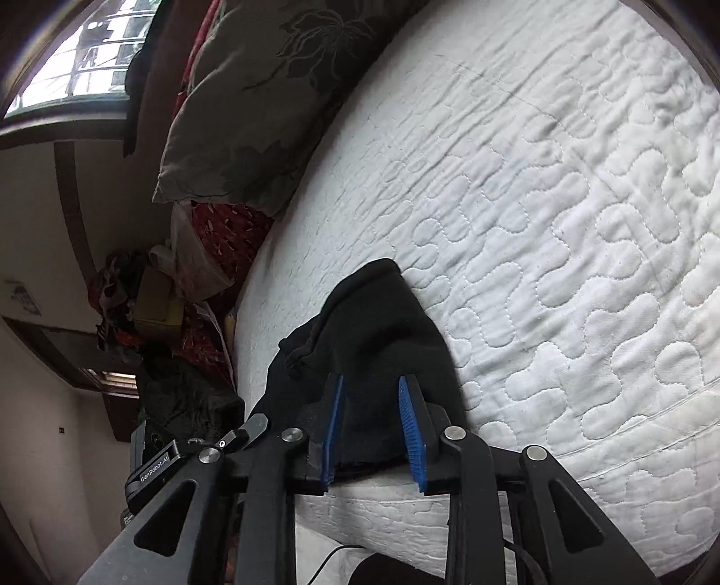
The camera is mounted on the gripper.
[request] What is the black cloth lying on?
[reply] A white quilted bed surface
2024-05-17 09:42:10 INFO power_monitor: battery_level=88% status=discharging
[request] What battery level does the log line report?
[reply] The log line reports a battery level of 88%.
[request] Depth difference? pixel <325, 535> vs. the mattress located at <563, 225>. Answer in centimeters. Roughly is fine. Don't use digits.
[reply] twenty-two centimetres
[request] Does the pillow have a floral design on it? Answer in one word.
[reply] Yes
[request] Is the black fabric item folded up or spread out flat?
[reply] The black fabric item is folded up.
[request] camera to the point located at <369, 329> distance pls
Answer in centimeters. Roughly is fine. Don't use digits.
[reply] fifteen centimetres
